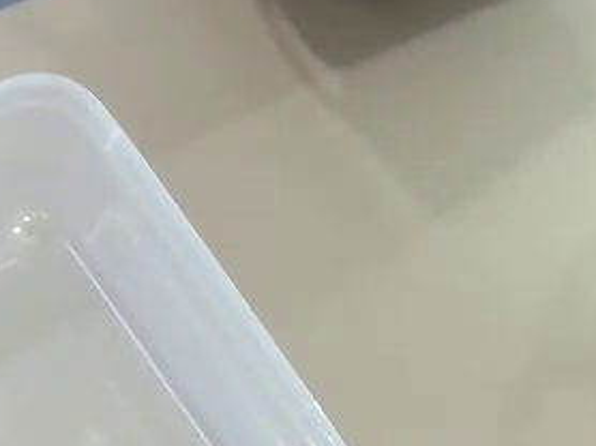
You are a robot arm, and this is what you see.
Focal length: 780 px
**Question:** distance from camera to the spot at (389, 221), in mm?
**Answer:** 524 mm.

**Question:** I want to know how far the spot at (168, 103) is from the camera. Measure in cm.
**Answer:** 50.3 cm.

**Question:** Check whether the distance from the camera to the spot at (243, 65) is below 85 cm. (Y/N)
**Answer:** Y.

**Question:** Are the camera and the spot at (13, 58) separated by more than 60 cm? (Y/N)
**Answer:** N.

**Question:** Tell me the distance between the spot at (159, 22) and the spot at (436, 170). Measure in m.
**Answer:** 0.224 m.

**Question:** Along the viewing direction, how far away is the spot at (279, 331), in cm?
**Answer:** 46.3 cm.

